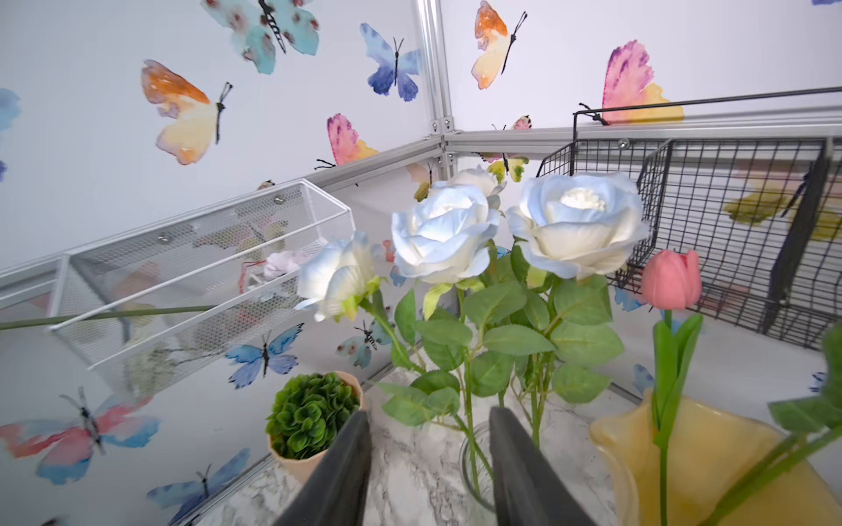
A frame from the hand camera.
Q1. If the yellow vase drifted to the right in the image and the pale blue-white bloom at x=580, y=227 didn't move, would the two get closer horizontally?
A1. No.

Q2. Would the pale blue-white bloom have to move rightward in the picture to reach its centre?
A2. No.

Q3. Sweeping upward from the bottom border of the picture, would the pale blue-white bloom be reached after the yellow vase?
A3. Yes.

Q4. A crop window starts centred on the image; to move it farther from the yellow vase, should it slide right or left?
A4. Left.

